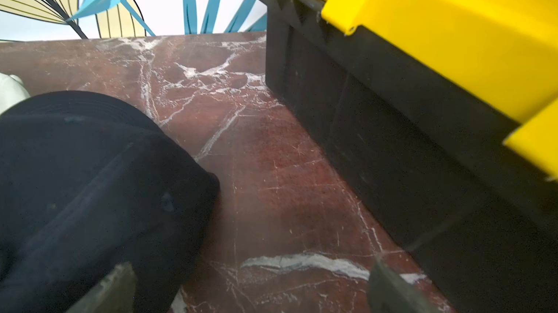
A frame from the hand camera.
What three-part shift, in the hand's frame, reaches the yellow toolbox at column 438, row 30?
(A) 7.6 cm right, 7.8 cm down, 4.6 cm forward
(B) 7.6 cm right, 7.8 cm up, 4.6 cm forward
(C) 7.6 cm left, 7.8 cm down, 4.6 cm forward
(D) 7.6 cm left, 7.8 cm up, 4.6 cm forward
B
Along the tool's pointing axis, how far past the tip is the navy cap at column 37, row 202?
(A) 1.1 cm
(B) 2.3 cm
A
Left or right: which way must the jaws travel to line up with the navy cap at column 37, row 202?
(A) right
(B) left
B
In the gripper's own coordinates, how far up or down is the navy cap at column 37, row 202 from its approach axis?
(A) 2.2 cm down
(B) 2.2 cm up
B
